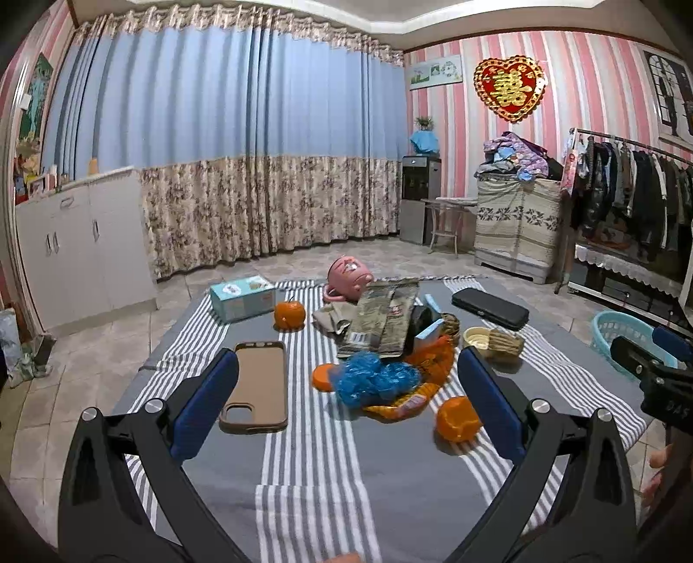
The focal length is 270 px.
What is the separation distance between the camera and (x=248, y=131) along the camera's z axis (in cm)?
204.4

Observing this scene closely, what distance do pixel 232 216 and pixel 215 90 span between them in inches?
47.12

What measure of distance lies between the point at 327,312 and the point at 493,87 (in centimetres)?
306.3

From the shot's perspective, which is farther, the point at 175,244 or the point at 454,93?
the point at 454,93

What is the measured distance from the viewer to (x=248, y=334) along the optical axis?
40.8 centimetres

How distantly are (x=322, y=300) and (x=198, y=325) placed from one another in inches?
9.70

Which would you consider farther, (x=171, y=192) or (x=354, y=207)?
(x=354, y=207)

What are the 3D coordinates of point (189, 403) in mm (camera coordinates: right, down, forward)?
(-50, 40, 67)

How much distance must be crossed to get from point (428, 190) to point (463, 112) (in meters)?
1.051

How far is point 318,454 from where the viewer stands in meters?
0.207

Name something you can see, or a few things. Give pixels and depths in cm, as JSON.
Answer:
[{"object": "tissue box", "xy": [245, 302], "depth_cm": 45.1}]

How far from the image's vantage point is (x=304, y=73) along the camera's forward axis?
2122 mm

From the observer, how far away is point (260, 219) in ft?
7.780

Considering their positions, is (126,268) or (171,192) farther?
(171,192)

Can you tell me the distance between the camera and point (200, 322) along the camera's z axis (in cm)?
42.4

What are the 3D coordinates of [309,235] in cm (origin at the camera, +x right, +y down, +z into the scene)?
(-38.7, -42.1, 278.9)

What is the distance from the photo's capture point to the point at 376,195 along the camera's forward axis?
306.4cm

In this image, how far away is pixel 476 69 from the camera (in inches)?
81.19
